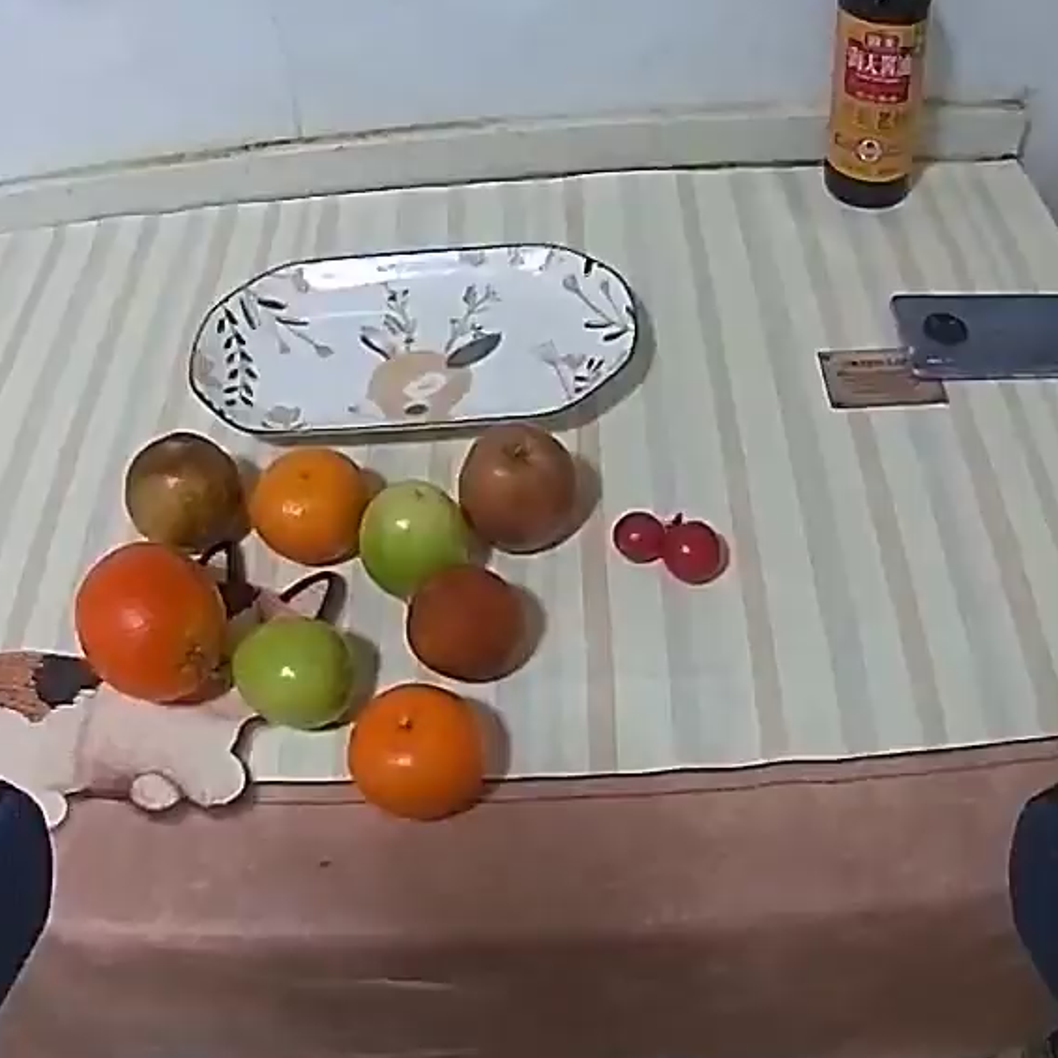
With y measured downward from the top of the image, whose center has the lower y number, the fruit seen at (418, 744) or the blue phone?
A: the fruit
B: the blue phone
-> B
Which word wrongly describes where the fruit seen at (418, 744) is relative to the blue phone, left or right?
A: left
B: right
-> B
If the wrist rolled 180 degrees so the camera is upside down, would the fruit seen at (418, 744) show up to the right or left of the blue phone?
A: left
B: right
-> B
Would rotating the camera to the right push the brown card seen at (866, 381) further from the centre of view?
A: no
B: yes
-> A
